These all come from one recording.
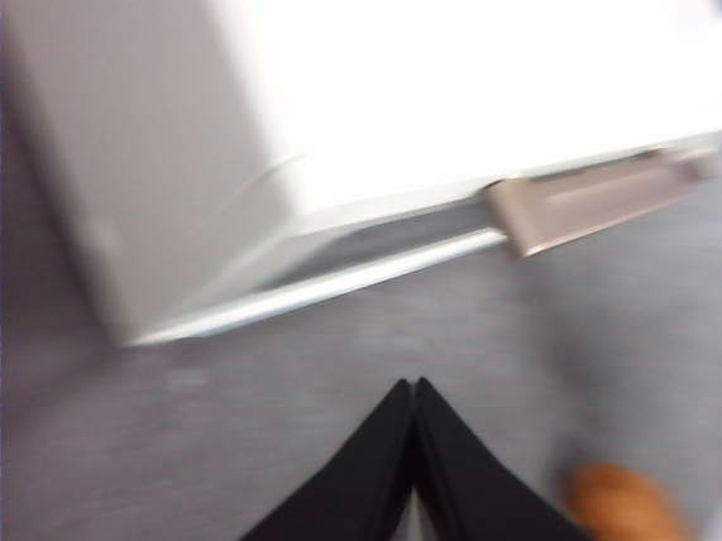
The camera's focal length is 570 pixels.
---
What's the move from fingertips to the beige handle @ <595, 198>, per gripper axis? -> The beige handle @ <595, 198> is 68 millimetres right, 15 millimetres up and 107 millimetres forward.
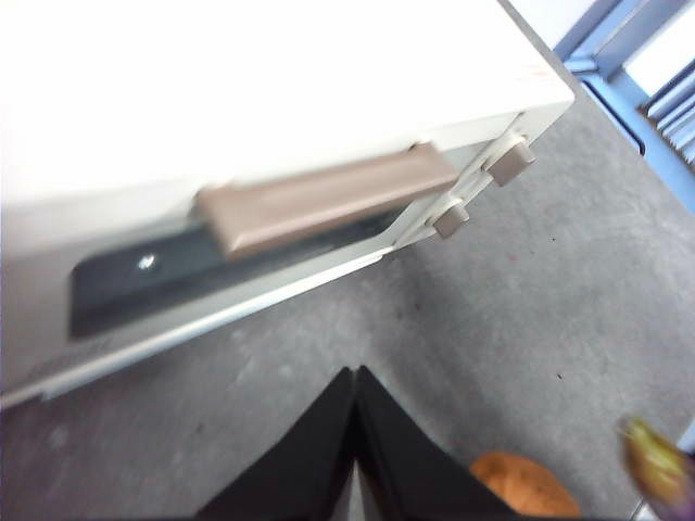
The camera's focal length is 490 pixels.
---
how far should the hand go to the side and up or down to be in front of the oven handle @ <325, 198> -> Shift it 14 millimetres left and 23 millimetres up.
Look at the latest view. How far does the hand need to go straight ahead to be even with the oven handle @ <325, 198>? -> 98 millimetres or so.
